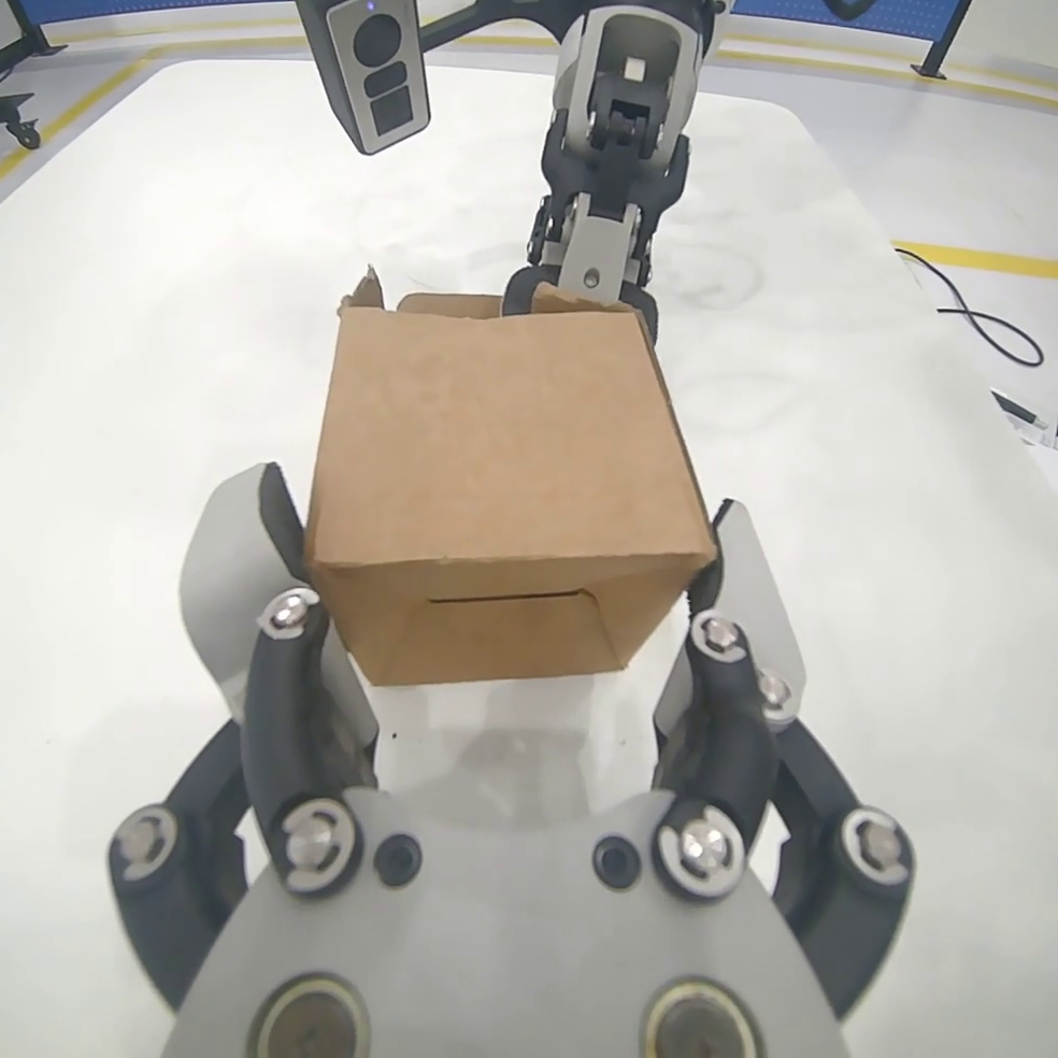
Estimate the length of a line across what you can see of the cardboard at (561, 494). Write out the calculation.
Physical size ≈ 7.8 cm
Edges: (315, 472), (703, 507)
Size in pixels = √((703 - 315)² + (507 - 472)²) = 390 px
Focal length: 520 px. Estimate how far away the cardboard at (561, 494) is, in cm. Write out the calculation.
Distance = focal length · physical size / size in pixels = 520 · 7.8 / 390 = 10.4 cm
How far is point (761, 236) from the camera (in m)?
0.328
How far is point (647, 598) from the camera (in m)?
0.114
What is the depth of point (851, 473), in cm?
21.9
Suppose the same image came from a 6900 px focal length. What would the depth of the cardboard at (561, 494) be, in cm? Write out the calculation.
Distance = focal length · physical size / size in pixels = 6900 · 7.8 / 390 = 138.0 cm
